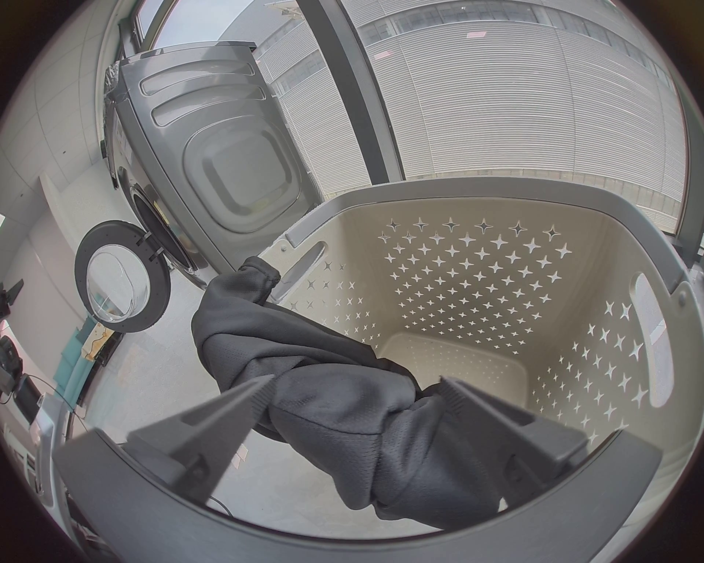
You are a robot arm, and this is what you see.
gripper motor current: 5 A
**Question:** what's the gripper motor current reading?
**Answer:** 5 A

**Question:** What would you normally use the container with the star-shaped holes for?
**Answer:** Holding and carrying laundry.

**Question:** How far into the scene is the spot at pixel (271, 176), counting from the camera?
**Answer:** 41.5 cm

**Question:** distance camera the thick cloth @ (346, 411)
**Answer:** 8.7 cm

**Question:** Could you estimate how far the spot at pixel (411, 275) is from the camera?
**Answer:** 31.6 cm

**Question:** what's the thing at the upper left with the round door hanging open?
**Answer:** It's a grey front-loading laundry machine, a washer or dryer.

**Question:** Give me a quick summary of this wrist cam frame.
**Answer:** A gripper is holding a dark piece of clothing at the edge of a beige laundry basket, with a front-loading laundry machine standing open by a window.

